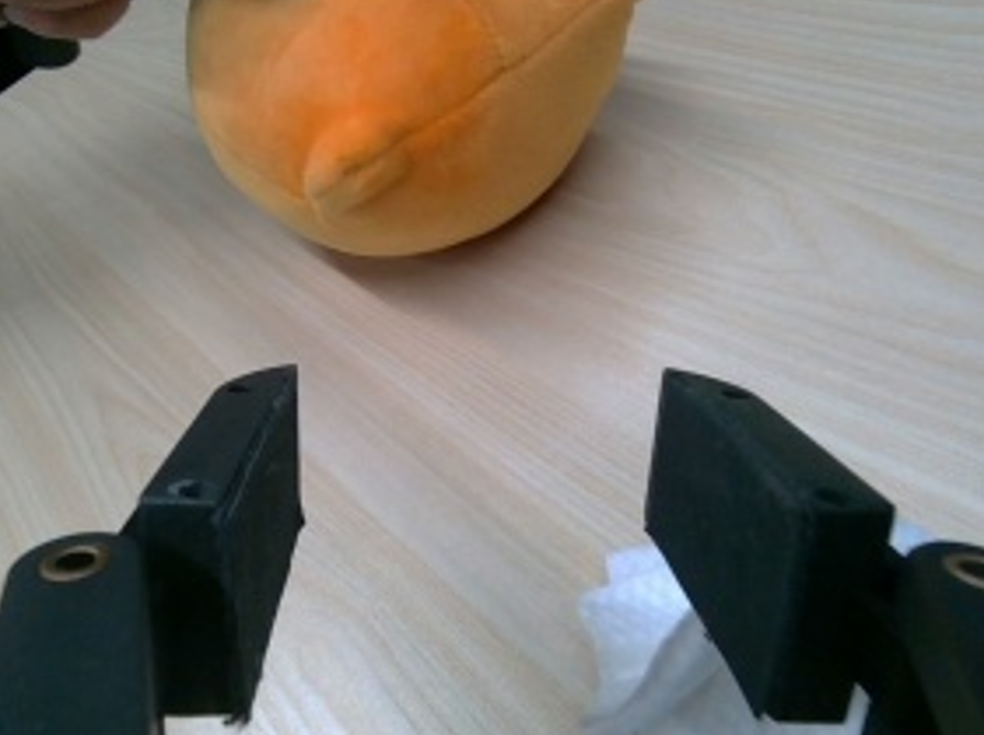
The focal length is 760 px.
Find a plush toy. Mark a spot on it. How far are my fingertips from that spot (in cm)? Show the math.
Where the fingertips would meet: at (461, 411), depth ≈ 11.2 cm
Plush toy: at (404, 71), depth ≈ 18.9 cm
Forward = object depth − fingertip depth = 18.9 − 11.2 = 7.7 cm
Right of the fingertips ≈ -0.8 cm
Down from the fingertips ≈ -8.0 cm
Straight-line distance = √(forward² + right² + down²) = √(7.7² + (-0.8)² + (-8.0)²) = 11.1 cm
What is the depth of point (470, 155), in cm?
20.3
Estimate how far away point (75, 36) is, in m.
0.26
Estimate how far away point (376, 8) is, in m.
0.19
